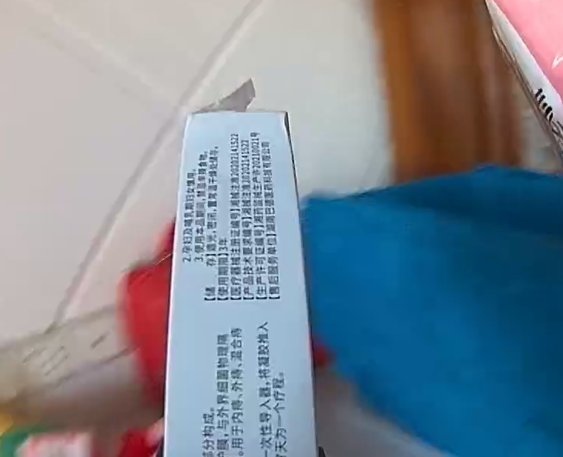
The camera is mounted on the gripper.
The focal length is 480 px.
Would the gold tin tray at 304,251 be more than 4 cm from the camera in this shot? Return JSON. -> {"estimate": null}
